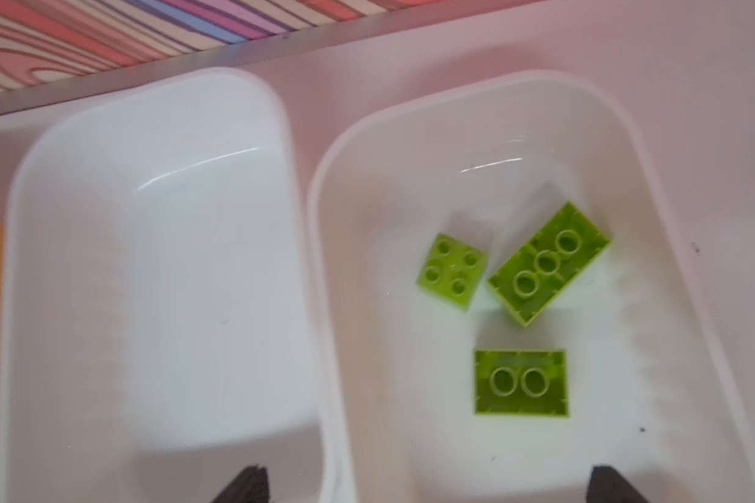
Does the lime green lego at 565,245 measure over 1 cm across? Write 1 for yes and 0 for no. 1
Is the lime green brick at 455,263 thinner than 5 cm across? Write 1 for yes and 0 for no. 1
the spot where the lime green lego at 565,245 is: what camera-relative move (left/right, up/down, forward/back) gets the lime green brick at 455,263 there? 6.2 cm to the right, 0.9 cm up and 0.3 cm back.
